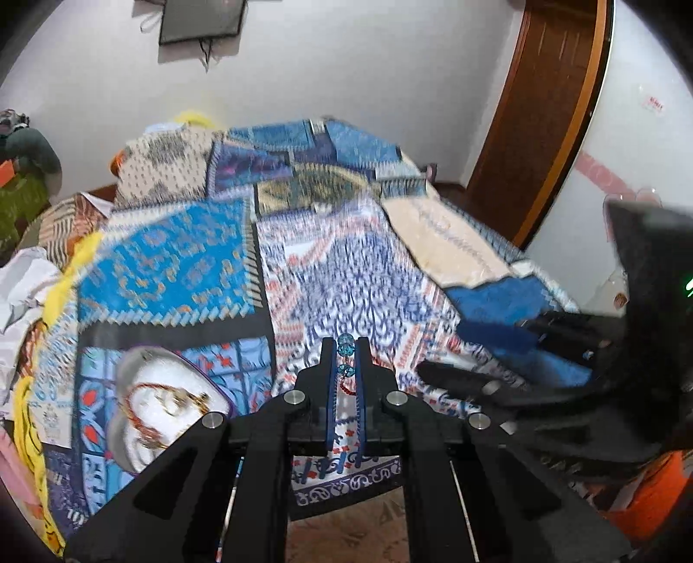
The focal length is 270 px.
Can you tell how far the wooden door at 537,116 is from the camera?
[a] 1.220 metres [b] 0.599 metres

a

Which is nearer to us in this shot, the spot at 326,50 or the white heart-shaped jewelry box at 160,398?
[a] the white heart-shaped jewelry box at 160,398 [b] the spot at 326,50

a

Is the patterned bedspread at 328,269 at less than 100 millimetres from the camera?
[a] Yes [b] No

b

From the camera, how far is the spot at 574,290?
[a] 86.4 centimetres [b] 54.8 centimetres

a

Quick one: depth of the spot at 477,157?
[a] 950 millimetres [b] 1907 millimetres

b

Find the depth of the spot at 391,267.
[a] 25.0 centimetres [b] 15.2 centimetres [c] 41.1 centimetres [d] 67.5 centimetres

a

